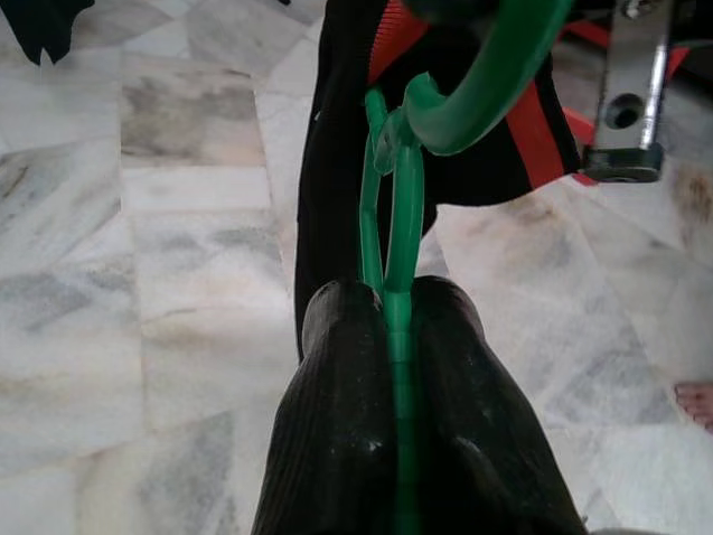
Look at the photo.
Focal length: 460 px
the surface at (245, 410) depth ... 77.7 cm
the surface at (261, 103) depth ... 107.9 cm
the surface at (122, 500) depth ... 70.9 cm
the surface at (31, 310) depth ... 82.8 cm
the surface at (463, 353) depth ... 6.7 cm
